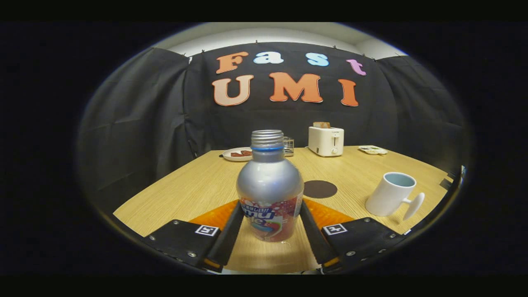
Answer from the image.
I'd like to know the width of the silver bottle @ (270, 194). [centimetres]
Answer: 6.0 cm
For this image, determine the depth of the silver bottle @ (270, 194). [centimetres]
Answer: 10.5 cm
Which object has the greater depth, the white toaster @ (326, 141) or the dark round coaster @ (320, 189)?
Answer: The white toaster
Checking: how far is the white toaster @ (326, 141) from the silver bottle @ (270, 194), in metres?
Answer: 0.492 m
